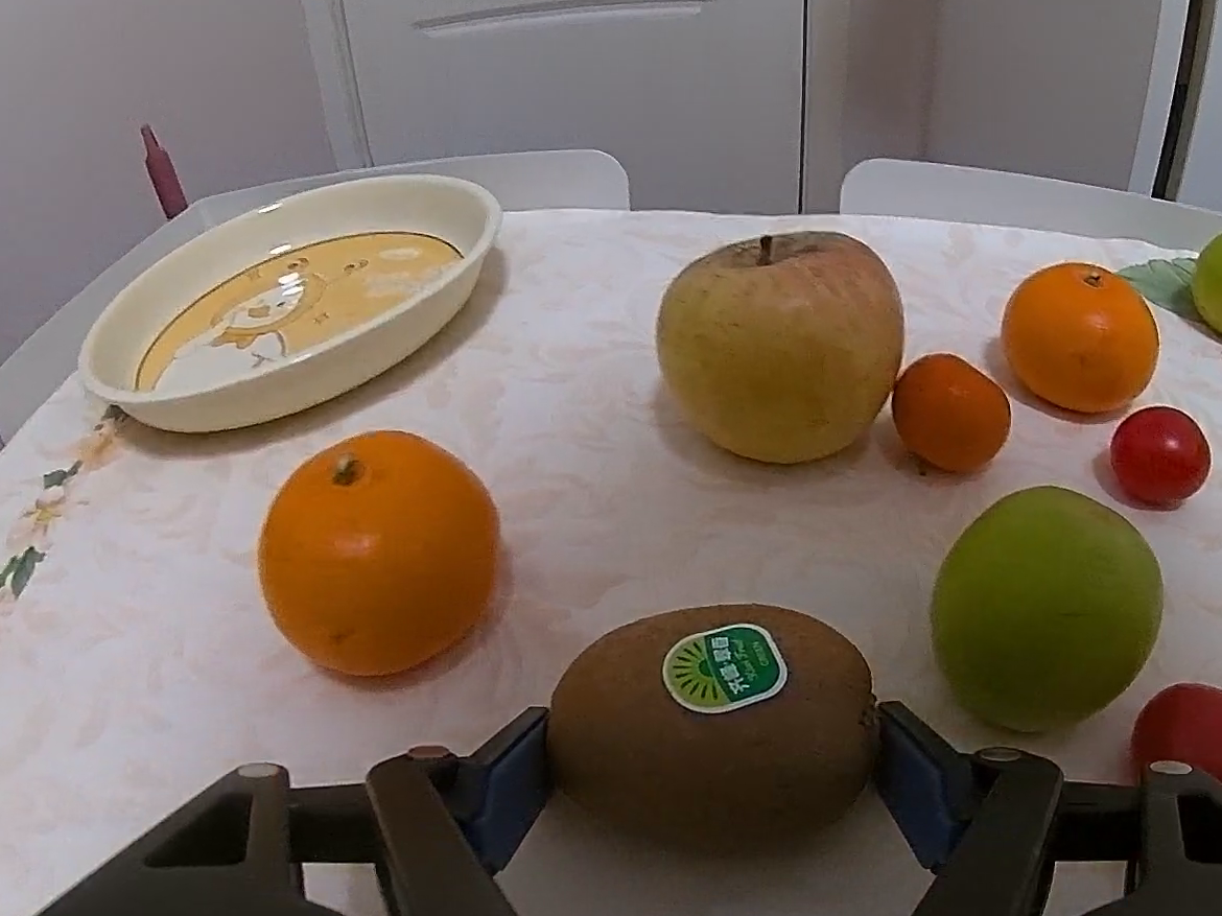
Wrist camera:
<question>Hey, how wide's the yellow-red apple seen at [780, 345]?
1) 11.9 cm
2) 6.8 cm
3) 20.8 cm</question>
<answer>2)</answer>
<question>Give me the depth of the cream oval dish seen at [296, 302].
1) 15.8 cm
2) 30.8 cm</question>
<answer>2)</answer>
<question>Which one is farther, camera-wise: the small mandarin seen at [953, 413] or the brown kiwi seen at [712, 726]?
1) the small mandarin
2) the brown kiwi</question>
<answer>1)</answer>
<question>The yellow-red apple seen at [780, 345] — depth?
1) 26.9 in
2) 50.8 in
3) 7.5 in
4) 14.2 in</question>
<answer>3)</answer>
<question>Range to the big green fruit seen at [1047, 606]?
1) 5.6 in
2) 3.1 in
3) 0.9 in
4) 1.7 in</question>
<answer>1)</answer>
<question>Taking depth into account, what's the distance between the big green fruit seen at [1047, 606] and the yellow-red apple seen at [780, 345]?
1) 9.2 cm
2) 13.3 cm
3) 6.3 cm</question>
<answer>1)</answer>
